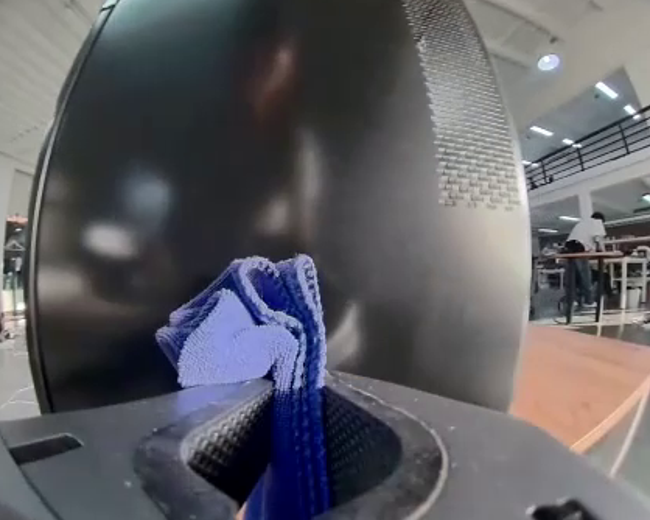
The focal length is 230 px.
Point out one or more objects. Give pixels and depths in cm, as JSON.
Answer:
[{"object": "blue cloth", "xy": [258, 352], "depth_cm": 8.9}]

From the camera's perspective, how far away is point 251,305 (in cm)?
9.3

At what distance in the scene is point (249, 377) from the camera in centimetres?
8.8

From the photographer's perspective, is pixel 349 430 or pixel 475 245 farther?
pixel 475 245

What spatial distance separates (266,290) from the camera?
0.099m

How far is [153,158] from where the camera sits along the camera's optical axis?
4.31 inches

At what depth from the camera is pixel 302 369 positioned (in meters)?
0.092

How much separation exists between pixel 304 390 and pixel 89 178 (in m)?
0.173

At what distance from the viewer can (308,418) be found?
84 millimetres

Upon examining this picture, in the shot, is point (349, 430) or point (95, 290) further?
point (95, 290)

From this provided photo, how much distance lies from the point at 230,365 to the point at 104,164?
14.1cm

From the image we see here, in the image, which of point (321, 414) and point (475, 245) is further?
point (475, 245)

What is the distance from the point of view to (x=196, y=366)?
0.255 feet

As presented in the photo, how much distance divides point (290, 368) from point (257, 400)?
1.9 cm

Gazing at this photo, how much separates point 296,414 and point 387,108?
0.166 m

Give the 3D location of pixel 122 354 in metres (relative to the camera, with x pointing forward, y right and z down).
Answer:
(0.103, -0.117, 0.057)

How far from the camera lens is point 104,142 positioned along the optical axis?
0.332ft

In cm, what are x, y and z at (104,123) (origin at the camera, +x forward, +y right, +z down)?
(10.1, -14.1, -9.0)
